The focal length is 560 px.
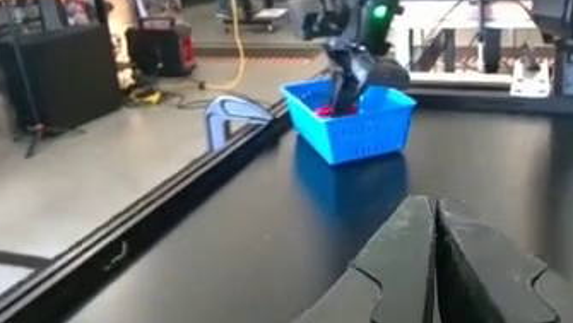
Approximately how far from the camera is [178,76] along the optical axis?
14.607ft

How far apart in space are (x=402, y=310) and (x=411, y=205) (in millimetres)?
37

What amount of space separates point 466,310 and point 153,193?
1.603 feet

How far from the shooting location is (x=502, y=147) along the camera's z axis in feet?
1.902

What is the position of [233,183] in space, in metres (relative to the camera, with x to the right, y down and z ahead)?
(-0.051, 0.022, 0.580)

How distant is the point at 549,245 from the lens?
0.402 meters

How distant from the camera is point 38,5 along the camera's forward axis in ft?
12.932

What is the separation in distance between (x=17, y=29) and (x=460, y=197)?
377.2cm

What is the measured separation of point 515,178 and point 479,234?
47.1 cm

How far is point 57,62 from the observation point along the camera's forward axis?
142.39 inches

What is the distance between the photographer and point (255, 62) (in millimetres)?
4738

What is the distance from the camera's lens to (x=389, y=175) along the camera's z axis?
1.822 ft

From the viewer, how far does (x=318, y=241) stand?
0.456 m

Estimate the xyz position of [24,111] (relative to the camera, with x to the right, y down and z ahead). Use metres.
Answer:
(-1.529, -0.304, 3.598)

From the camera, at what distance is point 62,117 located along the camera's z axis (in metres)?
3.665

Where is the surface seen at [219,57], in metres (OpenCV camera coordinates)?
(-0.569, -0.926, 5.031)

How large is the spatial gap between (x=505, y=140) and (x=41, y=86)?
3.421 meters

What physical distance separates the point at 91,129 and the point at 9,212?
107.6 cm

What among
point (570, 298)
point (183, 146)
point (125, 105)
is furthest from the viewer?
point (125, 105)

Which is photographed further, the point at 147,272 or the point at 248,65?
the point at 248,65

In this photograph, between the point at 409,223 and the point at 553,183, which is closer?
the point at 409,223

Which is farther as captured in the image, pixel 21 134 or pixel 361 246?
pixel 21 134

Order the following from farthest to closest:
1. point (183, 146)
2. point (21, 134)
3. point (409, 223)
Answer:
1. point (21, 134)
2. point (183, 146)
3. point (409, 223)
